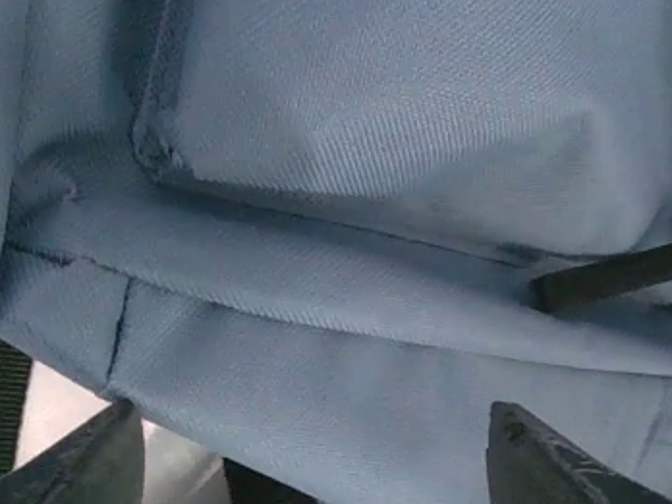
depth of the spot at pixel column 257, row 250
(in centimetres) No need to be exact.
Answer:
17 centimetres
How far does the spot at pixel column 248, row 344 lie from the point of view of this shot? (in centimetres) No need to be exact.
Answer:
18 centimetres
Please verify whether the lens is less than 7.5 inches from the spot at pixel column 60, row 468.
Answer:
Yes
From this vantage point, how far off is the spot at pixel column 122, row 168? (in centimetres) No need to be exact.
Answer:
16 centimetres
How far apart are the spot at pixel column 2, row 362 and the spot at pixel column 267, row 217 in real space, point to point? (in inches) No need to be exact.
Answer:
3 inches
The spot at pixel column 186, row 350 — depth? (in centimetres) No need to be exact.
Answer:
17 centimetres
